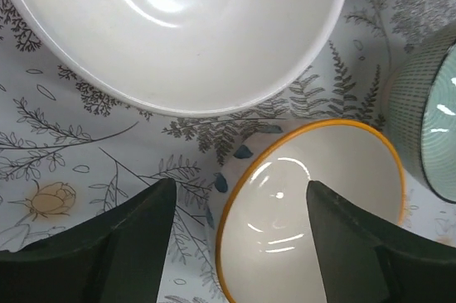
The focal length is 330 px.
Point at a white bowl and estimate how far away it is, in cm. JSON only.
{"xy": [195, 31], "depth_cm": 14.8}
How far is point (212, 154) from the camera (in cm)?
18.4
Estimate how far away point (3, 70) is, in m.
0.135
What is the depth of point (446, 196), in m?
0.187
